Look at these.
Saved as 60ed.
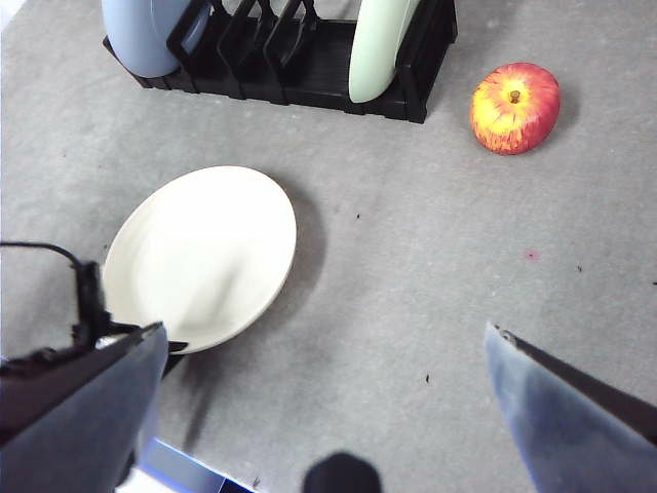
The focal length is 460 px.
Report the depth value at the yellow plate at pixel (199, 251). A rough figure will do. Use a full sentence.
The yellow plate at pixel (199, 251) appears at a camera distance of 49cm.
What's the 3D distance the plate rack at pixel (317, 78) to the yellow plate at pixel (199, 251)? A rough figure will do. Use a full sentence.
The distance of the plate rack at pixel (317, 78) from the yellow plate at pixel (199, 251) is about 24cm.
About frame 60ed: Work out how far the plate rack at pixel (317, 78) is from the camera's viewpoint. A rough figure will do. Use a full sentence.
The distance between the camera and the plate rack at pixel (317, 78) comes out to 53cm.
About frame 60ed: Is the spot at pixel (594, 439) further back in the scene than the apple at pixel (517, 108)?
Nope
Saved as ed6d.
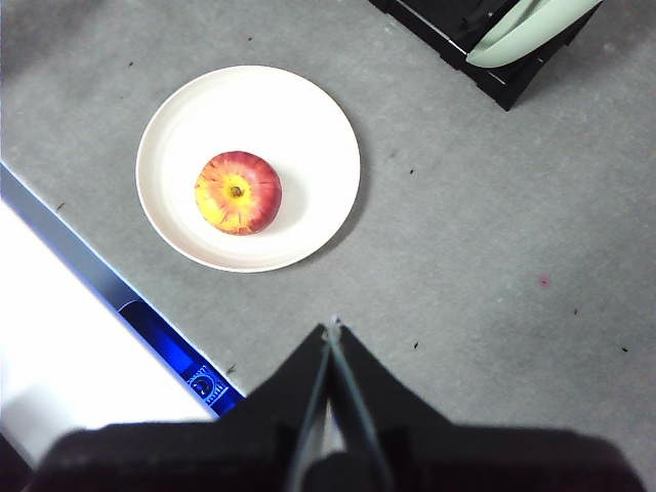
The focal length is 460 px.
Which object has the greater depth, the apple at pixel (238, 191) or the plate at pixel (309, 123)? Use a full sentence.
Comparing the plate at pixel (309, 123) and the apple at pixel (238, 191), the more distant object is the plate.
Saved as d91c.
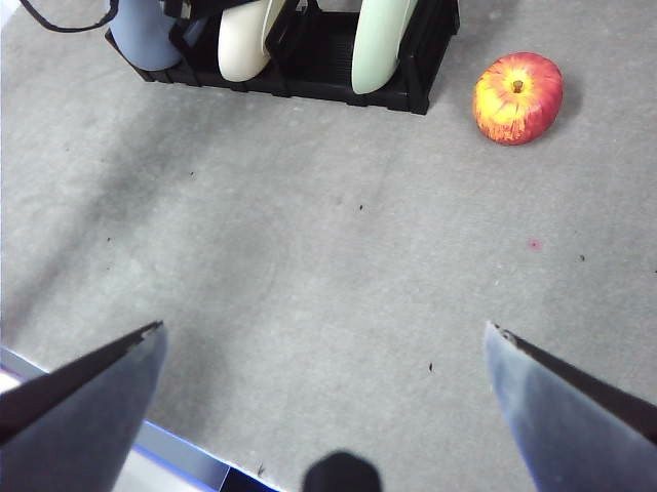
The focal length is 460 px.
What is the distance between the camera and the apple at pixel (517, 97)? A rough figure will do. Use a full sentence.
Judging by eye, the apple at pixel (517, 97) is 37cm from the camera.
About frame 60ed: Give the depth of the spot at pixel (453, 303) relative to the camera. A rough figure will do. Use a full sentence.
In camera coordinates, the spot at pixel (453, 303) has a depth of 39cm.
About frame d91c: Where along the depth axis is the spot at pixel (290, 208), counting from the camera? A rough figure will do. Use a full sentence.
The spot at pixel (290, 208) lies at roughly 47cm from the camera.
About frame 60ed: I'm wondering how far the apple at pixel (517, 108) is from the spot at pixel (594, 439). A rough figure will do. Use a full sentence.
The vector from the spot at pixel (594, 439) to the apple at pixel (517, 108) has a length of 33cm.
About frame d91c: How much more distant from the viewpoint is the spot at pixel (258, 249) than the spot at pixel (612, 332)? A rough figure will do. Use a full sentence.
From the camera, the spot at pixel (258, 249) is more distant than the spot at pixel (612, 332) by 12cm.
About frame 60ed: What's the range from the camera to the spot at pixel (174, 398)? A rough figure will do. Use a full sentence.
The spot at pixel (174, 398) is at a depth of 43cm.
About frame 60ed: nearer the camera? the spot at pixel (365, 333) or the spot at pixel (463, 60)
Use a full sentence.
Of the spot at pixel (365, 333) and the spot at pixel (463, 60), the one in front from the camera's view is the spot at pixel (365, 333).
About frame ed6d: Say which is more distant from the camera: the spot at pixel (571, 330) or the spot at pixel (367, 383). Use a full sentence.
Of the two, the spot at pixel (571, 330) and the spot at pixel (367, 383), the farther is the spot at pixel (571, 330).
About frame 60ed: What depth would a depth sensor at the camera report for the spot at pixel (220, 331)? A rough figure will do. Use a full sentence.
The depth of the spot at pixel (220, 331) is 43cm.
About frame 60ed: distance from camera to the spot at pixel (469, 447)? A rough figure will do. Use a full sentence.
Judging by eye, the spot at pixel (469, 447) is 34cm from the camera.
